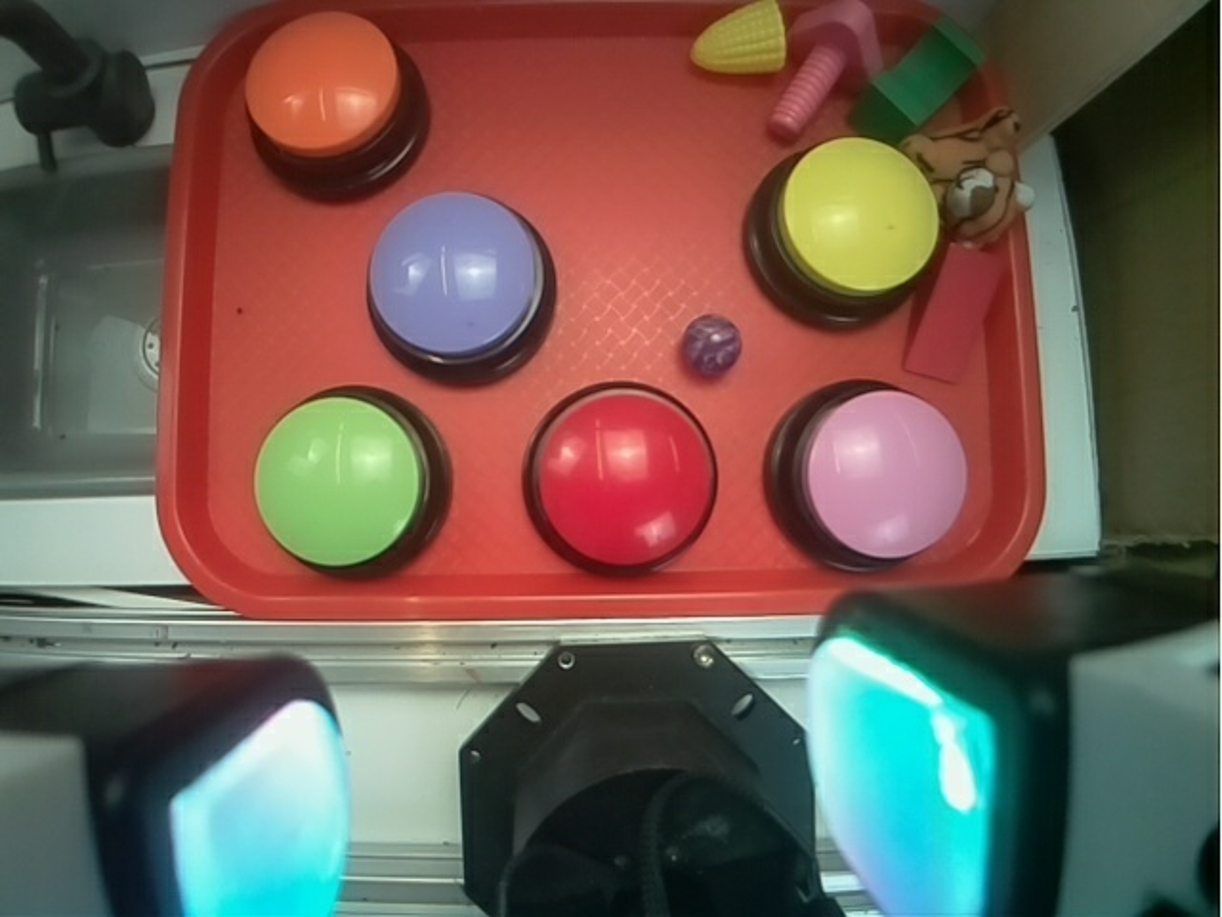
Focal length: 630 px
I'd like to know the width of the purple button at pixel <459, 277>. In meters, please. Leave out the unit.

0.074

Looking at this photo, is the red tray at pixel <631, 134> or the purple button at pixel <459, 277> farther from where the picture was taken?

red tray

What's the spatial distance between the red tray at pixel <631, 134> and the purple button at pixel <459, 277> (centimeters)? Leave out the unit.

11.9

